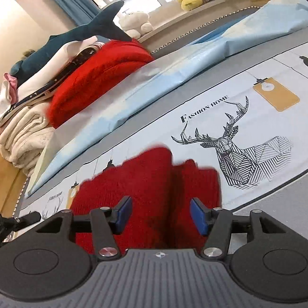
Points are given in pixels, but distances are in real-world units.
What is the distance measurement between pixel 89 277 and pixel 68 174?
0.691 metres

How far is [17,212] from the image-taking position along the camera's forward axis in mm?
894

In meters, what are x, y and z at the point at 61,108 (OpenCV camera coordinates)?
(-0.433, -0.214, 0.733)

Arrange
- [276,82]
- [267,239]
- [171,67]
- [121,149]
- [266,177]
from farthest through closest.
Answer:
[171,67], [121,149], [276,82], [266,177], [267,239]

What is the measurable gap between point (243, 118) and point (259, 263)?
0.313m

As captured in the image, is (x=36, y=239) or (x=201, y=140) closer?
(x=36, y=239)

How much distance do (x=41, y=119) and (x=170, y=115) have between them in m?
0.769

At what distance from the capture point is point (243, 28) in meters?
0.485

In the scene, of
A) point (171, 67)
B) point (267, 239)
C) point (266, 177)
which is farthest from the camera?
point (171, 67)

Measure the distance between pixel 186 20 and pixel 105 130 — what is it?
901 millimetres

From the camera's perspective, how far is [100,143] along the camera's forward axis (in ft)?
2.071

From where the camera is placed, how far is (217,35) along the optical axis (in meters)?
0.613

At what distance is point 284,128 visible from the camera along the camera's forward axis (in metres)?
0.233

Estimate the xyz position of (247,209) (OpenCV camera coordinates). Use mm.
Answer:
(124, 73, 204)

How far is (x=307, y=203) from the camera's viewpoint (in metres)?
0.152

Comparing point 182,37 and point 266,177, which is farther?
point 182,37

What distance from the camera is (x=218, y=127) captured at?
32.9 cm

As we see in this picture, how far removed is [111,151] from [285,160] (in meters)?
0.459

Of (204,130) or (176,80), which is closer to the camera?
(204,130)

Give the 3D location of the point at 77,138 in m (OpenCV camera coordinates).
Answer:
(-0.354, -0.074, 0.766)

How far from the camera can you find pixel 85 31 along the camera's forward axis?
27.58 inches

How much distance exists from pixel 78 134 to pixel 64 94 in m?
0.200

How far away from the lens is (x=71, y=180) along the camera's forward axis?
59.4 cm
